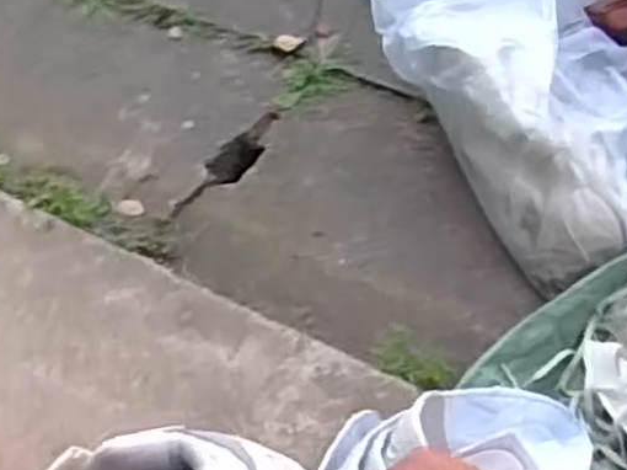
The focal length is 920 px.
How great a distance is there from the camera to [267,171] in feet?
3.953

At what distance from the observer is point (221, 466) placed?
0.396 meters

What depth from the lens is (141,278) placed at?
1062mm

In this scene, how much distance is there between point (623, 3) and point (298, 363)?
66.8 cm

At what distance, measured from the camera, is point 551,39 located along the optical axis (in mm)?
1076

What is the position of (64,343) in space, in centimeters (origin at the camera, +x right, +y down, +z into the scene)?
(-26.4, 11.7, 102.1)

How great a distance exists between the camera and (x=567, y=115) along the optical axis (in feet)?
3.519

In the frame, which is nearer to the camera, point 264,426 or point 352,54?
point 264,426

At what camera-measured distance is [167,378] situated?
98.0 centimetres

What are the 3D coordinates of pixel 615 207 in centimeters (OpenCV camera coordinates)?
(33.0, -3.0, 97.6)

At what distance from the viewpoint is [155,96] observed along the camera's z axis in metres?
1.332

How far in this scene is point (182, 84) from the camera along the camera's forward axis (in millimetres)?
1344

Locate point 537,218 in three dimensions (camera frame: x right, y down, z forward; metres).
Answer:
(0.248, -0.018, 0.994)

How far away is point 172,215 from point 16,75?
0.391 m

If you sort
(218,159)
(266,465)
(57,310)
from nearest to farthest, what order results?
(266,465) < (57,310) < (218,159)

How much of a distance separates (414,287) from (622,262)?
0.232 m

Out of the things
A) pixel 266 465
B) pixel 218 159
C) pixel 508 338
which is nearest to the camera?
pixel 266 465

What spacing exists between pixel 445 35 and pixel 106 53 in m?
0.544

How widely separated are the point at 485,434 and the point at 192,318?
35.9 centimetres

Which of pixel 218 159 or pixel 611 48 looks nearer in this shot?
pixel 611 48

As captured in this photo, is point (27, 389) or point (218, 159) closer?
point (27, 389)

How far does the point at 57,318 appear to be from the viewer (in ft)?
3.423

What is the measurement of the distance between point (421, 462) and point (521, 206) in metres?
0.684
